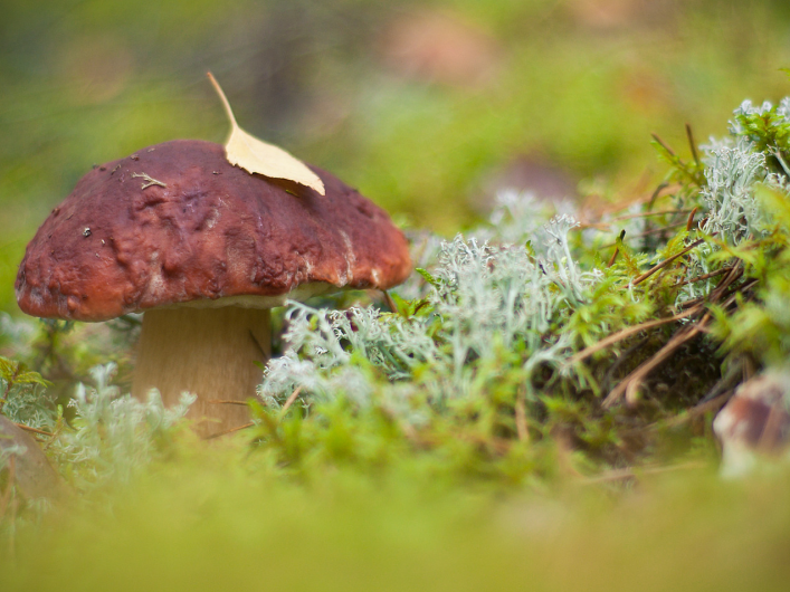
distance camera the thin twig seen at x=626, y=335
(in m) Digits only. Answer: 0.165
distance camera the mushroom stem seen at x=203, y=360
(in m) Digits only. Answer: 0.216
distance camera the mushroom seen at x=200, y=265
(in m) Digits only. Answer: 0.184
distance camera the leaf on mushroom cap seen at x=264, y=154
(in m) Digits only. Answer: 0.212
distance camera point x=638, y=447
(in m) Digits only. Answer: 0.151
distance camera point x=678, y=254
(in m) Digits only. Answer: 0.180
